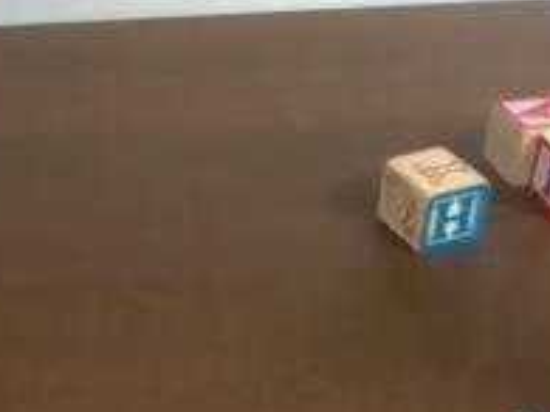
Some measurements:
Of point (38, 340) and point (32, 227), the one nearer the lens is point (38, 340).
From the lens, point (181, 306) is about 376 mm away.
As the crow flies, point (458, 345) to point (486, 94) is 207 mm.
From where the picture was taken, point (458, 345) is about 369 mm away.
